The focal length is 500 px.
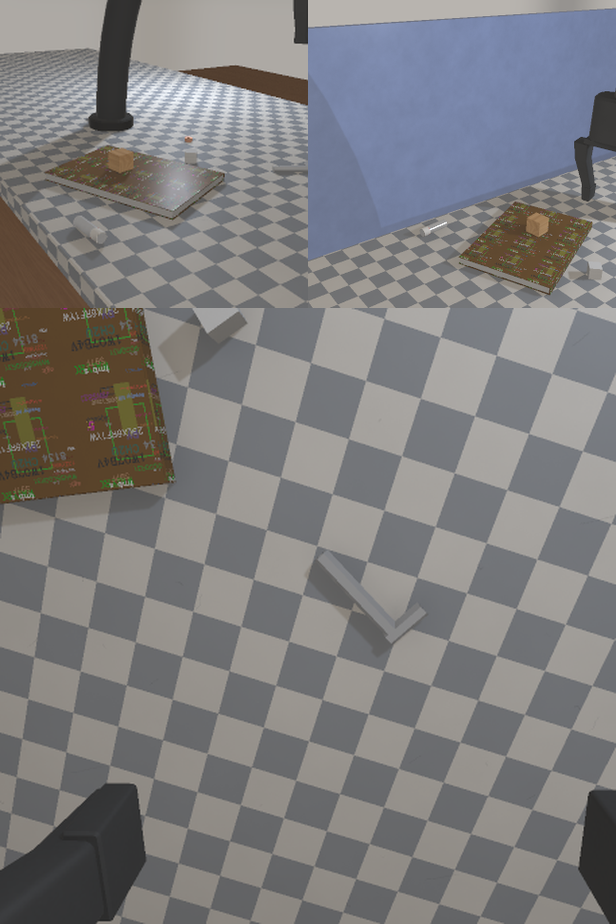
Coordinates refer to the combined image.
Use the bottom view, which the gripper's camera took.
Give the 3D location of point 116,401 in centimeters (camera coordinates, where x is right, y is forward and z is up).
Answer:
(-9.8, 26.5, 11.1)

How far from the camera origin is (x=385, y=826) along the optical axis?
0.33 metres

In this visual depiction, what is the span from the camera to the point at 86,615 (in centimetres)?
31.1

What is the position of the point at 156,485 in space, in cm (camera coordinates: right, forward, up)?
(-8.4, 28.6, 7.3)

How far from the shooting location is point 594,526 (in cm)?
26.2

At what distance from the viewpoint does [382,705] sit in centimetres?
30.4

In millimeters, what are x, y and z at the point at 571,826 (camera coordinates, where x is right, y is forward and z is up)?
(170, 309, -136)

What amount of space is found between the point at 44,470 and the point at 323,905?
328 mm

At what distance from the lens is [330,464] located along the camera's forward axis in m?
0.27

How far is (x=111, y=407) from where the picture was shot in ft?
0.87

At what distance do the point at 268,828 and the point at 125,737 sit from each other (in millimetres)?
113

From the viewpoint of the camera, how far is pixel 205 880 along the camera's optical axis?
0.35m

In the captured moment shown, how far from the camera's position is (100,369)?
26.2 centimetres

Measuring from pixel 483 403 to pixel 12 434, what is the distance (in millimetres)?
249

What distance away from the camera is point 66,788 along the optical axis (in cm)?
34.5
